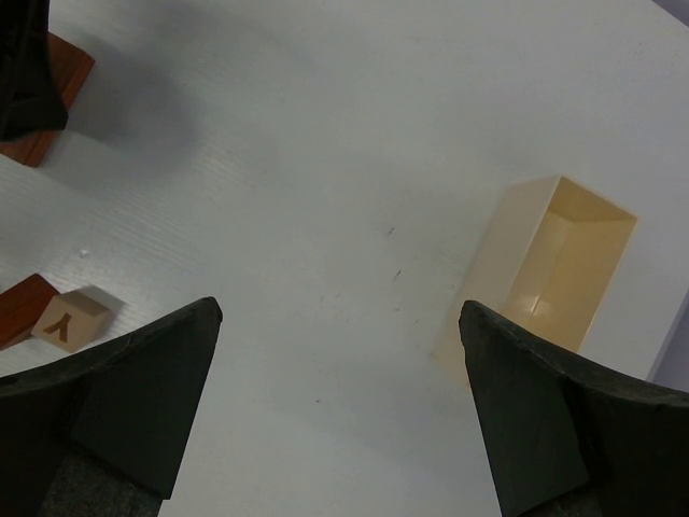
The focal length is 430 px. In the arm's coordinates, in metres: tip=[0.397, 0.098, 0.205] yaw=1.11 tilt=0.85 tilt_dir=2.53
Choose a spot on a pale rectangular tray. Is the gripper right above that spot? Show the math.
Pale rectangular tray: pixel (552, 269)
Spot straight below the gripper: (309, 271)
Offset right in the picture ≈ 0.212 m
Offset up in the picture ≈ -0.001 m
Picture right, in the arm's axes = (cos(yaw), sin(yaw)) = (cos(1.11), sin(1.11)) = (0.445, 0.896)
Picture up, in the arm's axes = (-sin(yaw), cos(yaw)) = (-0.896, 0.445)
Move = offset right × picture right + offset up × picture up = 0.212 × (0.445, 0.896) + (-0.001) × (-0.896, 0.445) = (0.095, 0.190) m
Target = tip + move = (0.397, 0.098) + (0.095, 0.190) = (0.492, 0.288) m
Distance to move = √(0.095² + 0.190²) = 0.212 m
Lined up (within 0.02 m)? 0.212 ≥ 0.02, so no
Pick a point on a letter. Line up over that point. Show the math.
Letter: pixel (67, 320)
Spot straight below the gripper: (309, 271)
Offset right in the picture ≈ -0.166 m
Offset up in the picture ≈ -0.029 m
Picture right, in the arm's axes = (cos(yaw), sin(yaw)) = (cos(1.11), sin(1.11)) = (0.445, 0.896)
Picture up, in the arm's axes = (-sin(yaw), cos(yaw)) = (-0.896, 0.445)
Move = offset right × picture right + offset up × picture up = -0.166 × (0.445, 0.896) + (-0.029) × (-0.896, 0.445) = (-0.048, -0.162) m
Target = tip + move = (0.397, 0.098) + (-0.048, -0.162) = (0.349, -0.064) m
Distance to move = √((-0.048)² + (-0.162)²) = 0.169 m
Lined up before moving (within 0.02 m)? 0.169 ≥ 0.02, so no
